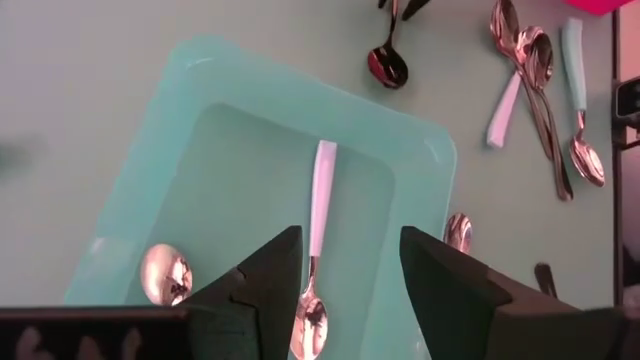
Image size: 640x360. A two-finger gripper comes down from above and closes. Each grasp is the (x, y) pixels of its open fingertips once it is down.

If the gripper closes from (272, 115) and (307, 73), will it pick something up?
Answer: Yes

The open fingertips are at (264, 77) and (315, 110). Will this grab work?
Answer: No

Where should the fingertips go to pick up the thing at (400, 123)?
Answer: [[321, 137], [348, 85]]

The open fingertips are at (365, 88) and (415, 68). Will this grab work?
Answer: Yes

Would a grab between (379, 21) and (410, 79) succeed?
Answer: No

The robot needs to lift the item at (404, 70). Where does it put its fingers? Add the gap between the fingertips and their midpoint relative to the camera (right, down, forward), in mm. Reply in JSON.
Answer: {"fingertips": [[363, 81], [408, 59]], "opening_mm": 54, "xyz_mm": [57, -101, 288]}

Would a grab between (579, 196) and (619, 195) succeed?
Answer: No

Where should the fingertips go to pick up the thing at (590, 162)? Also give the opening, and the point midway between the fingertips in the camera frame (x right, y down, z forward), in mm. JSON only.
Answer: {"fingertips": [[562, 118], [591, 106]], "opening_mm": 50, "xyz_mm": [273, -76, 343]}

